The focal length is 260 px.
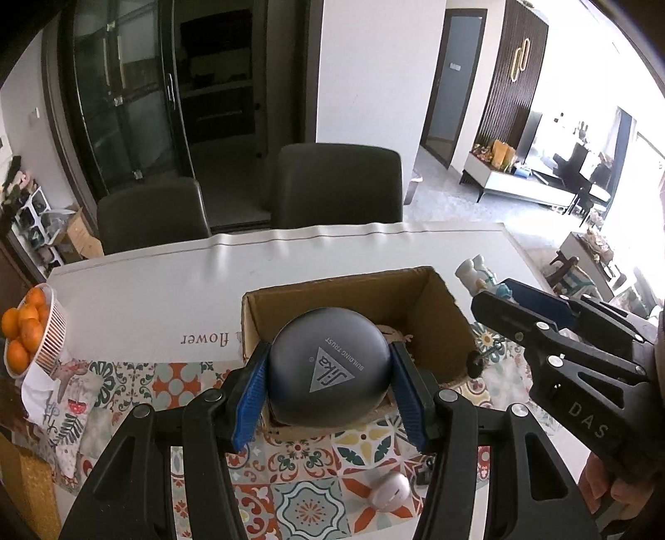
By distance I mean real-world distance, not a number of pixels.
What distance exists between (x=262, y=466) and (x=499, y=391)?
0.408m

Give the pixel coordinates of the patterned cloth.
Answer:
(308, 507)

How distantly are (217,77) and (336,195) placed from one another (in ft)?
9.370

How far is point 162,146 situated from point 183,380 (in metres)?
1.430

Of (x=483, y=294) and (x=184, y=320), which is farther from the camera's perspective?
(x=184, y=320)

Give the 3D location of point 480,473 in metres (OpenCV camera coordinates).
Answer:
(0.238, 0.301, 0.264)

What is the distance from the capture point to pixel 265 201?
183.2 centimetres

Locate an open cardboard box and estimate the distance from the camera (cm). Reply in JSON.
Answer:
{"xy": [441, 299], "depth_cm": 30.4}

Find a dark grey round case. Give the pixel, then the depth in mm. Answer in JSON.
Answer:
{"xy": [331, 366], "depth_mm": 99}

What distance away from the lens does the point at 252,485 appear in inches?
10.08

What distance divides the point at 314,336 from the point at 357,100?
1330mm

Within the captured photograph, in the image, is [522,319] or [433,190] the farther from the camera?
[433,190]

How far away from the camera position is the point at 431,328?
0.332 m

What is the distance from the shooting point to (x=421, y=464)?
0.935 ft

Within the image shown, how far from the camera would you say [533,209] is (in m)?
2.386

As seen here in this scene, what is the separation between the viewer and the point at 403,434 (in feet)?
1.036

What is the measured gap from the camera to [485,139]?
2.011m

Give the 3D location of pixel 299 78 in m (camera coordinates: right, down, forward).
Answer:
(-0.163, -1.085, 1.031)

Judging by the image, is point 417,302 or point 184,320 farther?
point 184,320

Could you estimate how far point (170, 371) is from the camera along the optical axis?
34.7cm
